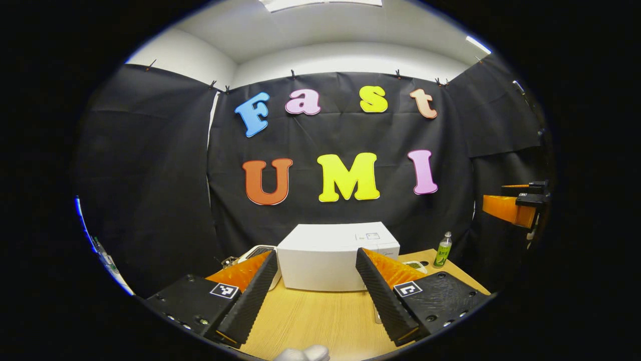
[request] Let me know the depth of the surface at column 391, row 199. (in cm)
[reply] roughly 81.8 cm
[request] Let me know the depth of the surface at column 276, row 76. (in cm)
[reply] roughly 90.3 cm
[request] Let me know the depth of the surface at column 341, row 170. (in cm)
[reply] roughly 86.5 cm
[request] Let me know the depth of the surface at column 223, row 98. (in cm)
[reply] roughly 86.7 cm
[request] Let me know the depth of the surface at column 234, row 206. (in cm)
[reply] roughly 83.2 cm
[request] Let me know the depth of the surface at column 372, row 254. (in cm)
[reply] roughly 13.2 cm
